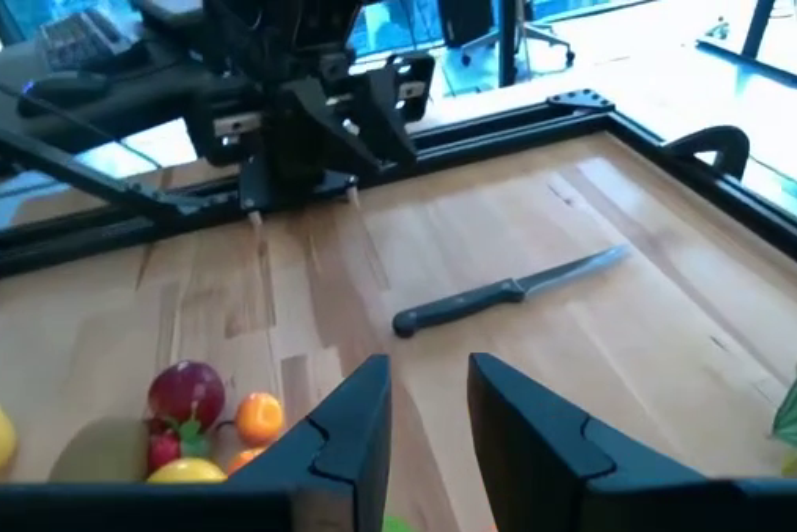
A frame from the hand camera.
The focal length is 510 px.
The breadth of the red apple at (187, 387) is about 0.048 m.
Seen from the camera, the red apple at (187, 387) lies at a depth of 0.327 m.
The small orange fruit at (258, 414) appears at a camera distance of 0.325 m.
